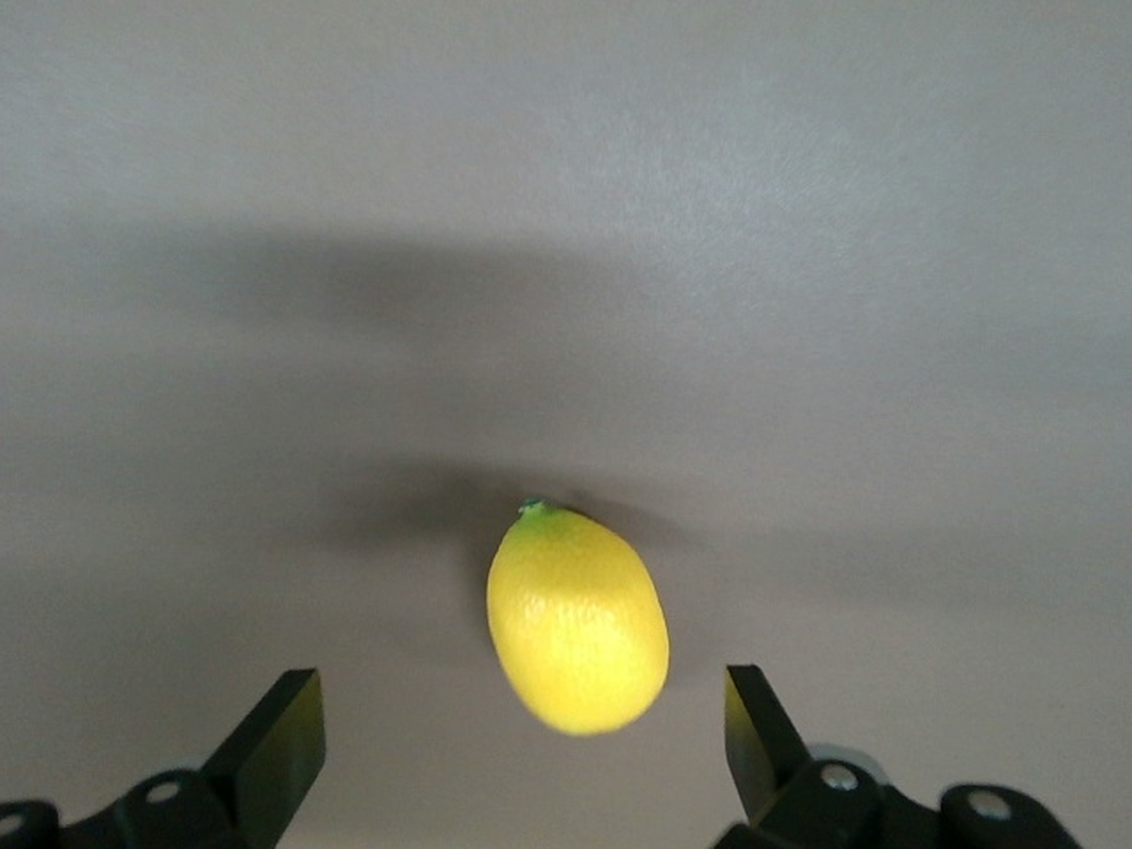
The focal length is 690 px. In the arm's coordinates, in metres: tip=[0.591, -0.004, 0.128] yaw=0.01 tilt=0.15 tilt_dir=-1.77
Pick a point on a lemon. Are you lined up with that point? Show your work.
Lemon: at (579, 619)
Where the gripper would land: (545, 526)
Error right in the image ~ 0.013 m
Error up in the image ~ -0.023 m
Image right, in the arm's axes = (cos(yaw), sin(yaw)) = (cos(0.01), sin(0.01)) = (1.000, 0.010)
Image up, in the arm's axes = (-sin(yaw), cos(yaw)) = (-0.010, 1.000)
Move = error right * image right + error up * image up = 0.013 * (1.000, 0.010) + (-0.023) * (-0.010, 1.000) = (0.013, -0.023) m
New position = tip + move = (0.591, -0.004) + (0.013, -0.023) = (0.604, -0.027) m
Distance to move = sqrt(0.013**2 + (-0.023)**2) = 0.026 m
Lined up (within 0.02 m)? 0.026 >= 0.02, so no
